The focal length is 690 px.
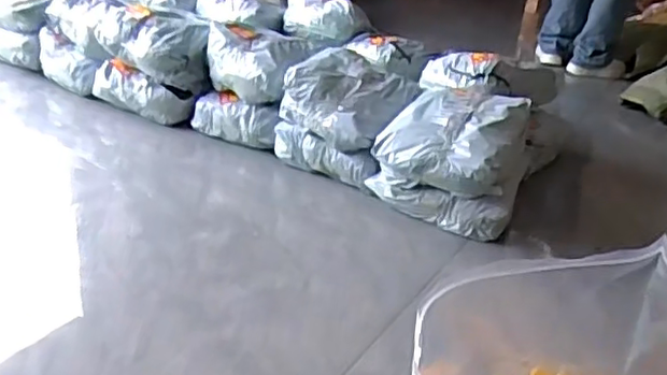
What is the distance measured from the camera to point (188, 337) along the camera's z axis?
1.208 meters

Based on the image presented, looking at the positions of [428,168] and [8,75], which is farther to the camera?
[8,75]

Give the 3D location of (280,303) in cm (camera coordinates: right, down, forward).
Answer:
(-10.2, 22.3, 133.7)

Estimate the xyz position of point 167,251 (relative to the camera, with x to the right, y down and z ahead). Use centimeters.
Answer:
(-33.5, 13.0, 141.2)

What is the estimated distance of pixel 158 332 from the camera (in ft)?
3.956

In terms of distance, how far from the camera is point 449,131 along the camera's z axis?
157.4cm

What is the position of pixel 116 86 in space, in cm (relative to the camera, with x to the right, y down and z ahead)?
(-59.1, -27.6, 190.6)

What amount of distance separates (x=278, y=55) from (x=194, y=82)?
259mm

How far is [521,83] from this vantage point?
183.1 centimetres

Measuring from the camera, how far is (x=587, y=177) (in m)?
2.790

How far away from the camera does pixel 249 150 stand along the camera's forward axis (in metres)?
1.876

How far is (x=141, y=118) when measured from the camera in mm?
1913

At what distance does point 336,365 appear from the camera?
1.190m

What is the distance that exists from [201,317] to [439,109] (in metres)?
0.746

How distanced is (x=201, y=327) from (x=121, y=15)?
3.278 ft

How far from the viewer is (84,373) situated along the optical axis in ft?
3.748

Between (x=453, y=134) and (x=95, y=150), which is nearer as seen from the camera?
(x=453, y=134)

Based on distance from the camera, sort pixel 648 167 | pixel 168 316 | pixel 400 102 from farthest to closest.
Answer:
pixel 648 167, pixel 400 102, pixel 168 316

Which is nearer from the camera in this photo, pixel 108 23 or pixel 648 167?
pixel 108 23

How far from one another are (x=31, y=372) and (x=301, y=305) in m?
0.475

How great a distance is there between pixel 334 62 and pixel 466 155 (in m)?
0.456

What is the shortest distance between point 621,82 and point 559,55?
0.264 m

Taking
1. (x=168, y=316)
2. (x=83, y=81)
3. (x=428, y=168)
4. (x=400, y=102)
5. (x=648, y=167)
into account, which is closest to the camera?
(x=168, y=316)
